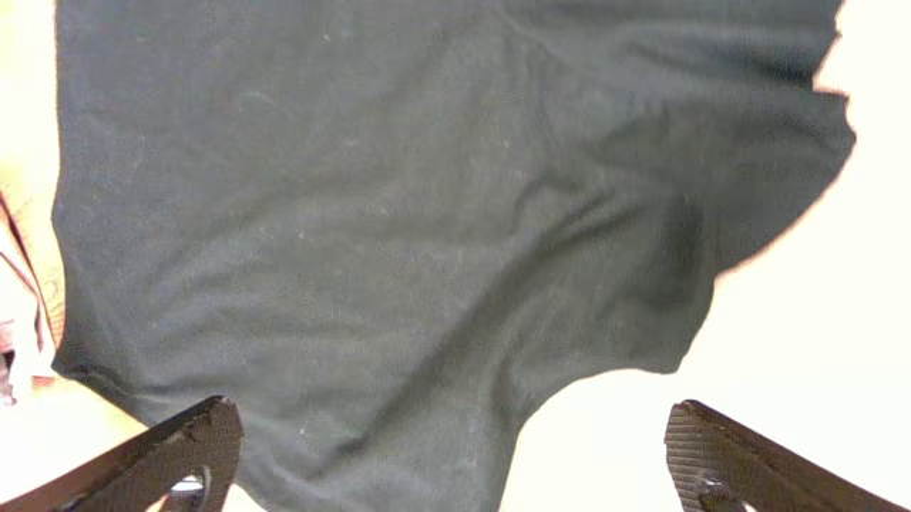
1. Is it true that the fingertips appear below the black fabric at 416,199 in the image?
yes
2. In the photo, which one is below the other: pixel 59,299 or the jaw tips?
the jaw tips
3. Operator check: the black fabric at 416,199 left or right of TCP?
left
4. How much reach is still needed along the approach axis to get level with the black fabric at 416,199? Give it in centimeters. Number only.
21.5
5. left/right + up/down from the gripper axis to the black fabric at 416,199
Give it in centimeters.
left: 2.4 and down: 2.1
